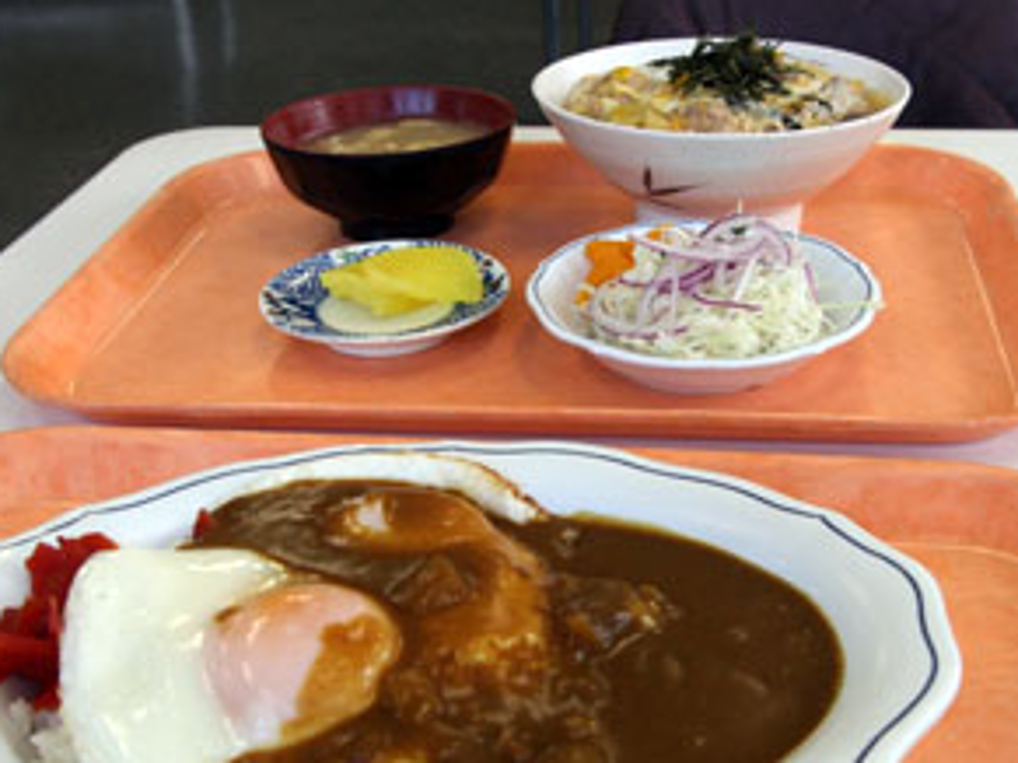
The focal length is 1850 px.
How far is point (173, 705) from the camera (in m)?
0.493
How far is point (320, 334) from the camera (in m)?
0.721
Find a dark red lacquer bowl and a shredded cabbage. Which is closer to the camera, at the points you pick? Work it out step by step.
Dark red lacquer bowl: pixel (390, 176), depth ≈ 80.2 cm
Shredded cabbage: pixel (711, 295), depth ≈ 69.3 cm
Depths: 69.3 < 80.2
Closer: shredded cabbage
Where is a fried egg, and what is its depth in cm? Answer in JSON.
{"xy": [208, 670], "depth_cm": 49.8}
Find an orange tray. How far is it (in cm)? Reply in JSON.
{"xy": [509, 365], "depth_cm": 72.2}
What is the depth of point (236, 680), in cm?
49.6
